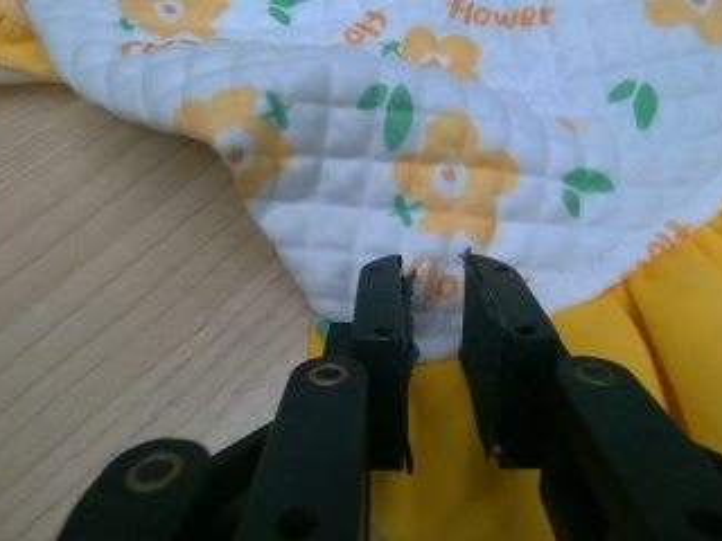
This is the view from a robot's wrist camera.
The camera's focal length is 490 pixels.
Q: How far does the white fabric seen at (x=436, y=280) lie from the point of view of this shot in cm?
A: 9.6 cm
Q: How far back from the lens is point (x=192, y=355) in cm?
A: 11.8 cm
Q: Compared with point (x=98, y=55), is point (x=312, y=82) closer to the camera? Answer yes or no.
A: yes
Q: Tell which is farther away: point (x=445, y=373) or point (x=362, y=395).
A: point (x=445, y=373)
